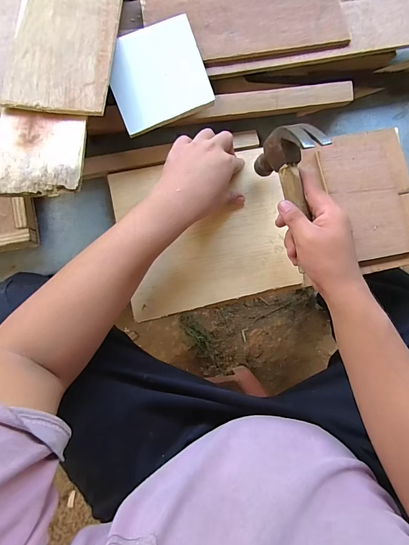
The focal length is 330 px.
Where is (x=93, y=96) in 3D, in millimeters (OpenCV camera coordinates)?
(-135, -214, 397)

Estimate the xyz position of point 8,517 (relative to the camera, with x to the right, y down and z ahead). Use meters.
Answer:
(-0.111, 0.139, 0.185)

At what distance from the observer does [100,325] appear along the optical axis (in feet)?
1.19

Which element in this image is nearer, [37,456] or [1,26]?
[37,456]

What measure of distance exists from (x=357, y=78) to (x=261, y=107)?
17.9 centimetres

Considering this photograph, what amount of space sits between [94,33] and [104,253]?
0.30m

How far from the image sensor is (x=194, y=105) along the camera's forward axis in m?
0.45

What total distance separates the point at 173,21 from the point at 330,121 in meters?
0.29

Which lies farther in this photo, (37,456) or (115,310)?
(115,310)

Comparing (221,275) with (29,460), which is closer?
(29,460)

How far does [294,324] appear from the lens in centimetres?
107.9

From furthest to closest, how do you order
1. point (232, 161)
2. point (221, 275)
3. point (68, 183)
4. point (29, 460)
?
point (221, 275) > point (232, 161) > point (68, 183) > point (29, 460)

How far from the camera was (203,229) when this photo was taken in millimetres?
488

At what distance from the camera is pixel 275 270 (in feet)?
1.59

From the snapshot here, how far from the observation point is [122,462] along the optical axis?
0.39 metres

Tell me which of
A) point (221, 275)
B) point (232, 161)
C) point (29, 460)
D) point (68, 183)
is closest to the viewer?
point (29, 460)

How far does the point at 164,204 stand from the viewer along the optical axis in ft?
1.24

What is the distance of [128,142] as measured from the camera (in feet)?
1.65

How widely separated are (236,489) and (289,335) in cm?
85.6

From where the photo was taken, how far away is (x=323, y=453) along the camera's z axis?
365 mm

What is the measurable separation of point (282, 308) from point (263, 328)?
0.09m

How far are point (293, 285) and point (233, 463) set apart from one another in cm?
26.5

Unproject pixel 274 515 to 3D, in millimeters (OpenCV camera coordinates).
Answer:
(51, 175, 235)
